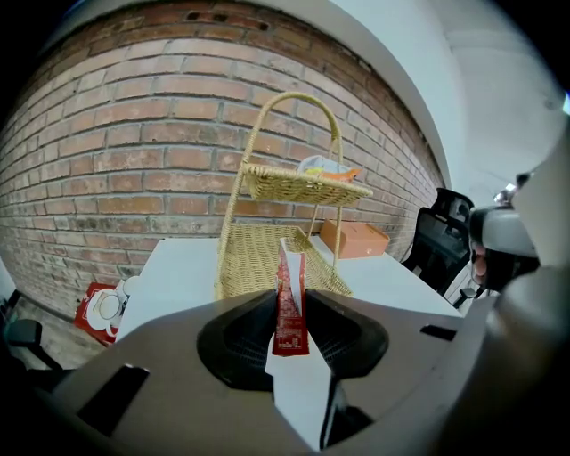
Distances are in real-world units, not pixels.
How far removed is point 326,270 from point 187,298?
27.5cm

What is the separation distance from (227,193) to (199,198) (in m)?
0.07

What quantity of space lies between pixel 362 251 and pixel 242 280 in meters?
0.38

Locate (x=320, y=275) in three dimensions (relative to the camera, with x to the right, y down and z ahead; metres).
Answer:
(0.071, 0.107, 0.278)

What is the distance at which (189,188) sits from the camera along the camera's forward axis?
284 mm

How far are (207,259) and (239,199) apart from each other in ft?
0.57

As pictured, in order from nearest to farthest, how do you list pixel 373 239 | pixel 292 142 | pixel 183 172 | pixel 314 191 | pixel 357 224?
pixel 314 191
pixel 183 172
pixel 292 142
pixel 373 239
pixel 357 224

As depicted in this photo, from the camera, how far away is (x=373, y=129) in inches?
15.86

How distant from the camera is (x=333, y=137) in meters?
0.20

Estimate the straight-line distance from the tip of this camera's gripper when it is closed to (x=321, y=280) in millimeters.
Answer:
180

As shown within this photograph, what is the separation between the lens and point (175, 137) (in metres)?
0.22

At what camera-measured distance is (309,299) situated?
3.60 inches

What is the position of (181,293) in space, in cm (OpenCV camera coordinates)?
(-19.1, 12.1, 19.0)

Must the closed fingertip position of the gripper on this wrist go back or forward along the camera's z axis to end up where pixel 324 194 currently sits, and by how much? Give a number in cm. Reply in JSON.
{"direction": "forward", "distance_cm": 3.6}

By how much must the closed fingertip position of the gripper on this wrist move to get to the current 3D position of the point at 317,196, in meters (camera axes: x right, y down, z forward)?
(0.026, -0.087, 0.037)

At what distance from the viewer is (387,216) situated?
708 millimetres

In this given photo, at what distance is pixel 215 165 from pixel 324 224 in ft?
1.30

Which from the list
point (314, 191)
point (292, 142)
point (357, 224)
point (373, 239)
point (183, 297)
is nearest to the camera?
point (314, 191)

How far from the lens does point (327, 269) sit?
0.899 ft

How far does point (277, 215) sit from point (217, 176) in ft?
0.67

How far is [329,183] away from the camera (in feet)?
0.41

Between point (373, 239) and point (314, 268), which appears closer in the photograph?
point (314, 268)

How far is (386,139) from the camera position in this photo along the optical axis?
17.57 inches

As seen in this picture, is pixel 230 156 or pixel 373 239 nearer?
pixel 230 156

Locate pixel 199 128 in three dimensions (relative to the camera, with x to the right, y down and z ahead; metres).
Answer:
(-0.199, -0.224, 0.234)

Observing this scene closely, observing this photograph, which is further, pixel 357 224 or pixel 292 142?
pixel 357 224

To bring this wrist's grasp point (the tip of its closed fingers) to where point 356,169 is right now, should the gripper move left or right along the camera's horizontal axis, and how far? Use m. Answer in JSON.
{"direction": "right", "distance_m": 0.076}
